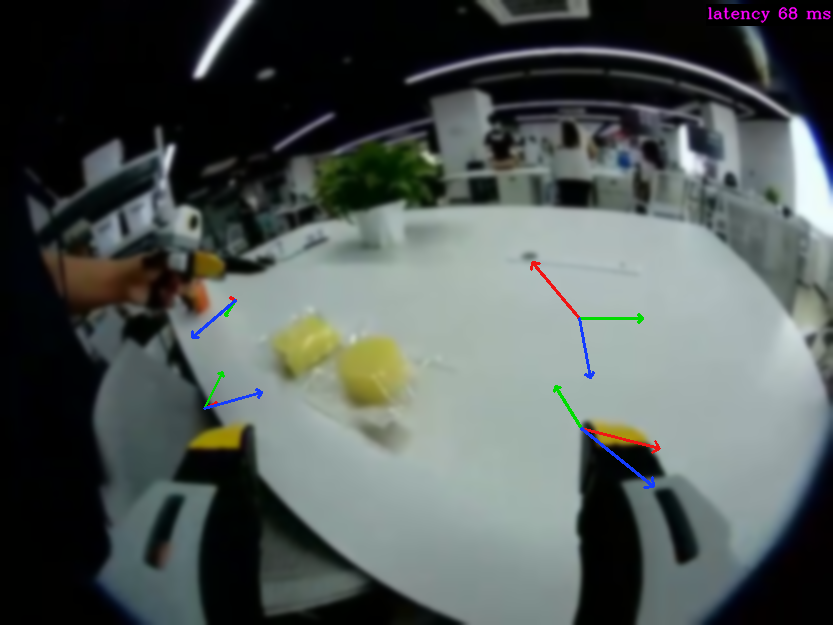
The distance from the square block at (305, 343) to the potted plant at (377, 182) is 50 cm.
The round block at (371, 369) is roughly 8 cm across.
